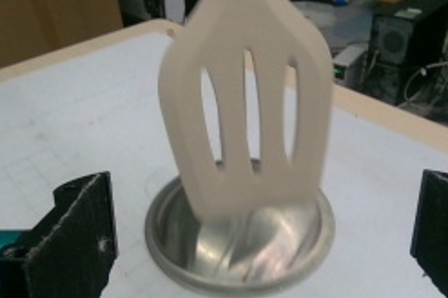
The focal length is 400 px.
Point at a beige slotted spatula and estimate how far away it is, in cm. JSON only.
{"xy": [245, 20], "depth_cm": 14.8}
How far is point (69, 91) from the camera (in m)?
0.503
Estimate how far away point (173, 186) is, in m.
0.340
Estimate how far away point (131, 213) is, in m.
0.323
